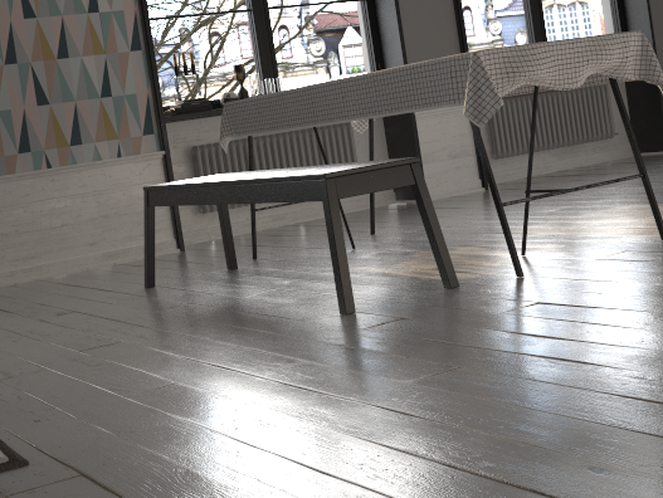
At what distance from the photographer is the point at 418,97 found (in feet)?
13.4

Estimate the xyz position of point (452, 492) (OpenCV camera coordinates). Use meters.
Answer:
(0.19, 0.39, 1.87)

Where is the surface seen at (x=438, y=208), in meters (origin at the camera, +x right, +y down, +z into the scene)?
(0.64, -0.25, 6.83)

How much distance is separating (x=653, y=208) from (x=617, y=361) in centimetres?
183

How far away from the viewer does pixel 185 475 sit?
2.12 metres

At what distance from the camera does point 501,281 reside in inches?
152

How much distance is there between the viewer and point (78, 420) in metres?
2.68

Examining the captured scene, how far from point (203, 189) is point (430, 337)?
1616mm

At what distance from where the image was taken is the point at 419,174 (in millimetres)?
3830

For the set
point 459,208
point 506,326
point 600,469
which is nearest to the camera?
point 600,469

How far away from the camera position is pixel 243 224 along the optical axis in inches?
276

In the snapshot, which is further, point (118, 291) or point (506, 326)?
point (118, 291)

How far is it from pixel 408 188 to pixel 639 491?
19.0ft

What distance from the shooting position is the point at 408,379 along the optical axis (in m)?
2.66

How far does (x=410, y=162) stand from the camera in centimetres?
381

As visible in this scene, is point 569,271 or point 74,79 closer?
point 569,271

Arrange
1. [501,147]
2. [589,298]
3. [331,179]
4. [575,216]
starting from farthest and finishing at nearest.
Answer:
1. [501,147]
2. [575,216]
3. [331,179]
4. [589,298]

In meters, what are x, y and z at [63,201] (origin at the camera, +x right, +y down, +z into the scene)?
(-1.49, -0.26, 6.10)

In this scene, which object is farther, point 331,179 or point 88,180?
point 88,180

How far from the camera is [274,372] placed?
2.91m

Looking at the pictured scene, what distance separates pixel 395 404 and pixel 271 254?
3.23 metres

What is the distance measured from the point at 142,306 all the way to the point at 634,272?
6.24 feet

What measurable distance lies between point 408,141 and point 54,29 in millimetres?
2505
